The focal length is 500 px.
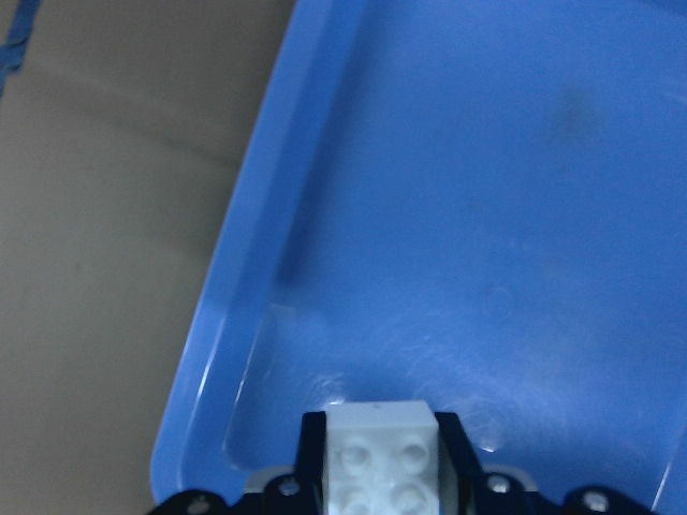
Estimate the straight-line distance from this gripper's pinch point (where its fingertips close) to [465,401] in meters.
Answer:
0.11

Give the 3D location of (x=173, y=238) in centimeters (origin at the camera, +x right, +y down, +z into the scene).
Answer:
(-8.7, -1.0, 25.0)

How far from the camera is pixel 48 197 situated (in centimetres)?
24.8

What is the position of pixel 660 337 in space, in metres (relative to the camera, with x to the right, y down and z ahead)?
(0.159, 0.039, 0.251)

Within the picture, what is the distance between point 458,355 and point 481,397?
0.081 feet

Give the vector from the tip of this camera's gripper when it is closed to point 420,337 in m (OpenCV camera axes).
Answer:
(0.025, -0.018, 0.091)

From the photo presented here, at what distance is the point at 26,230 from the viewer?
24.9cm

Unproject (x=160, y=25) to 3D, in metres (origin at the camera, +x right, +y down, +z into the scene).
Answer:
(-0.091, -0.115, 0.244)

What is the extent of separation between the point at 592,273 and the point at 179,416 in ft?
0.68

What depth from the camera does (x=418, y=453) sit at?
140 millimetres

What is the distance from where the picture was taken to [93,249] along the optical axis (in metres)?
0.25

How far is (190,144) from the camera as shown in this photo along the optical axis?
247mm

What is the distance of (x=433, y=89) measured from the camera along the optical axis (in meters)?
0.24

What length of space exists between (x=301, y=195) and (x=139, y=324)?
0.10 meters

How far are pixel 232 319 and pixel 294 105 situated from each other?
98 mm

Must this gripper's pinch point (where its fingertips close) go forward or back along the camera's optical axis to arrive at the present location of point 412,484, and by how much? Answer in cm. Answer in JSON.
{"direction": "back", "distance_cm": 2.0}

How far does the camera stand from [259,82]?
0.24m

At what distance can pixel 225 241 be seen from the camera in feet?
0.71

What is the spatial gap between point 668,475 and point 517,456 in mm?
79

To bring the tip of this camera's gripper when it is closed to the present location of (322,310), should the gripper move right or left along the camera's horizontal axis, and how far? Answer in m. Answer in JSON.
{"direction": "left", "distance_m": 0.024}

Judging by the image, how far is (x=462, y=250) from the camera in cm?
24.9

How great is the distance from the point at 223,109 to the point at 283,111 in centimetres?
4.7
